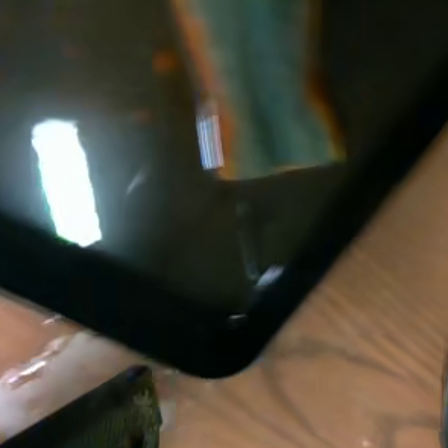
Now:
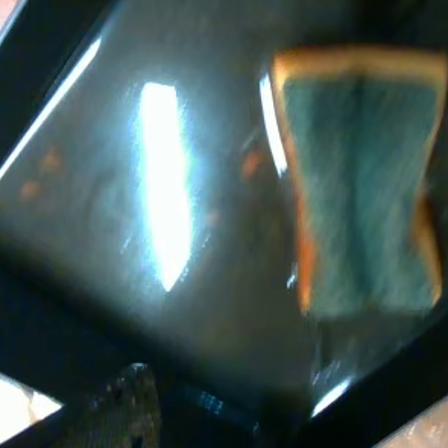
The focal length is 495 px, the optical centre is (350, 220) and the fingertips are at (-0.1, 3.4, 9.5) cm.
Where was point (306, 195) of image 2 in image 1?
[211, 69]
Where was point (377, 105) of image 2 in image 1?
out of view
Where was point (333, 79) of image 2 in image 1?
out of view
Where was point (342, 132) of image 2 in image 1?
[232, 8]
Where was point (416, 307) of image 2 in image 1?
[321, 159]
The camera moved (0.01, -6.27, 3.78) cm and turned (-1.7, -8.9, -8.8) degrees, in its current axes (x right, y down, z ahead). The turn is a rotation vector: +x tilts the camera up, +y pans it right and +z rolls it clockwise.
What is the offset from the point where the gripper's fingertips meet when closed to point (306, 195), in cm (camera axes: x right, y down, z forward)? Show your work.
Match in image 1: (211, 69)
Lens distortion: small
Corrected for the turn = (211, 69) rotated by (1.7, 8.9, 8.8) degrees = (315, 44)
Shift in y = 44 - 195 = -151 px
Pixels from centre = 44 - 220 = -176 px
Depth = (focal length * move down - pixels from centre * move ahead) / shift = (495 * (-6.27) - (-176) * 3.78) / (-151) = (-3103.65 - (-665.28)) / (-151) = -2438.37 / (-151) = 16.1 cm
Right of the camera = (x - centre x) * depth / focal length = (306 - 350) * 16.1 / 495 = -1.4 cm
Down from the camera = (y - centre y) * depth / focal length = (195 - 220) * 16.1 / 495 = -0.8 cm
From the fingertips = (right, down, depth) - fingertips = (-1.4, -0.8, 16.1) - (-0.1, 3.4, 9.5) = (-1.3, -4.2, 6.6) cm
Between the fingers? no
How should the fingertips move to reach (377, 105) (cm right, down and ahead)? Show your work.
Match in image 1: out of view, so can't triangulate
Estimated depth ~ 14.6 cm
Right of the camera = (x - centre x) * depth / focal length = (377 - 350) * 14.6 / 495 = 0.8 cm
Down from the camera = (y - centre y) * depth / focal length = (105 - 220) * 14.6 / 495 = -3.4 cm
From the fingertips = (right, down, depth) - fingertips = (0.8, -3.4, 14.6) - (-0.1, 3.4, 9.5) = (0.9, -6.8, 5.1) cm
Between the fingers? no
